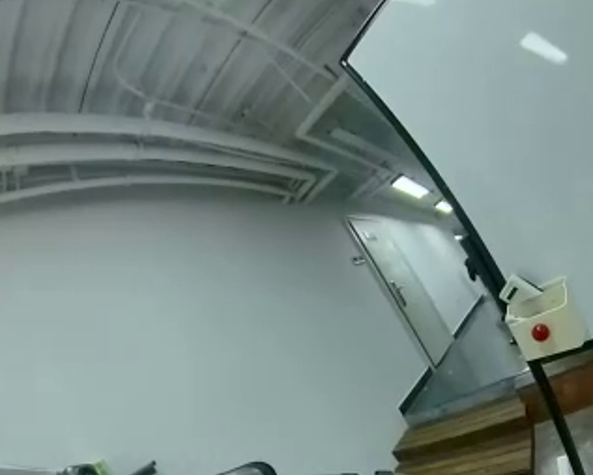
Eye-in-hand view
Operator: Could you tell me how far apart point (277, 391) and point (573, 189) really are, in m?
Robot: Point (277, 391) and point (573, 189) sit about 1.62 metres from each other.
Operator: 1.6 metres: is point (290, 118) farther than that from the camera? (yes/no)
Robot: yes
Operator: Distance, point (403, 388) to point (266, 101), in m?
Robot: As the crow flies, point (403, 388) to point (266, 101) is 2.52 metres.
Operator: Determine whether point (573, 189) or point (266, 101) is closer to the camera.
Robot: Depth-wise, of point (573, 189) and point (266, 101), the nearer is point (573, 189).
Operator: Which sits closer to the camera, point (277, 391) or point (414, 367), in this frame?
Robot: Measured from the camera, the closer of point (277, 391) and point (414, 367) is point (277, 391).
